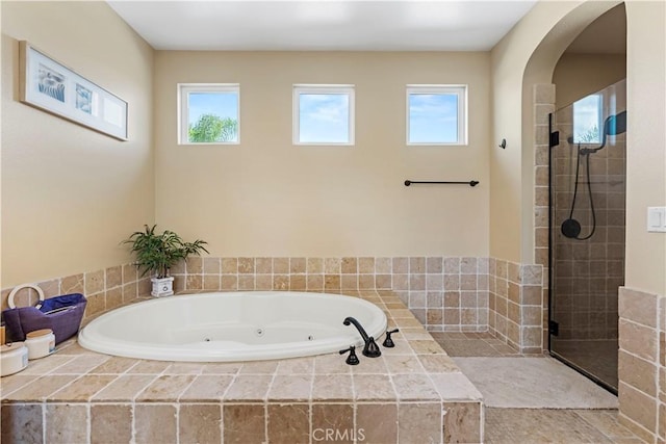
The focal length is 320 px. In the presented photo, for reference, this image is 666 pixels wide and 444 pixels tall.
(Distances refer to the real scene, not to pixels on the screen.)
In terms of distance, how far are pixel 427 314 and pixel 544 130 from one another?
165cm

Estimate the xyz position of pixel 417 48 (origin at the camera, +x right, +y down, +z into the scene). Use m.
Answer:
(0.70, -1.43, 2.67)

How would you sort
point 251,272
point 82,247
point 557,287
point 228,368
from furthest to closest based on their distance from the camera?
point 251,272
point 557,287
point 82,247
point 228,368

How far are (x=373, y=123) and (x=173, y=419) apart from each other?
2.38m

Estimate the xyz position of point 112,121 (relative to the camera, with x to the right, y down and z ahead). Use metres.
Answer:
(-1.45, -0.66, 2.13)

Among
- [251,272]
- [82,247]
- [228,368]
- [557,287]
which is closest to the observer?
[228,368]

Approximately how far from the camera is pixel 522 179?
2322 millimetres

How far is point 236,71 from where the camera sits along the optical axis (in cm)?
269

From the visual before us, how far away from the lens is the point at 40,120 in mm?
1586

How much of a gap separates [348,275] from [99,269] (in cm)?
174

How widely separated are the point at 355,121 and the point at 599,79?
2063 mm

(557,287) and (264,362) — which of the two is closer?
(264,362)

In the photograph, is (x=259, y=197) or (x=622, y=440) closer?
(x=622, y=440)

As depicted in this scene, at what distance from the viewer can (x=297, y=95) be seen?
2.75 meters

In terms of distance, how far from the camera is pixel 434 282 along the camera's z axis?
273 centimetres

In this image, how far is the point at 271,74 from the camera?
8.84ft

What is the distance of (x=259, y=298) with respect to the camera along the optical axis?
2.41m

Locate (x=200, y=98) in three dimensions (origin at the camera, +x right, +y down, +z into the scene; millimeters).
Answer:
(-1134, -1059, 2770)

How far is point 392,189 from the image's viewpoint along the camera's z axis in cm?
273

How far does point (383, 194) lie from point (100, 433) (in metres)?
2.25

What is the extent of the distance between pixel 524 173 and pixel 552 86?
2.10ft

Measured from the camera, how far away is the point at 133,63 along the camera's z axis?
2.39m

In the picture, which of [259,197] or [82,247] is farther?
[259,197]
